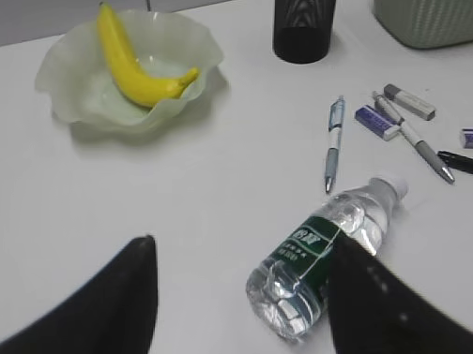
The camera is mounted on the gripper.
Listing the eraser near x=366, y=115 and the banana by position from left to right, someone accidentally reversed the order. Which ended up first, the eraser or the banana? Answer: the eraser
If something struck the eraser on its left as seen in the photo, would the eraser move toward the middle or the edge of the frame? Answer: the edge
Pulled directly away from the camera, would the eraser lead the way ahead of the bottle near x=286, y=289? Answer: yes
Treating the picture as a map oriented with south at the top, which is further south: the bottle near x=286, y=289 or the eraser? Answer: the eraser
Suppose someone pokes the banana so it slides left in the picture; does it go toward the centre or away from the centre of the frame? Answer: away from the centre
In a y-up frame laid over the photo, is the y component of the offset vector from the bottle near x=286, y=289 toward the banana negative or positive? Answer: positive
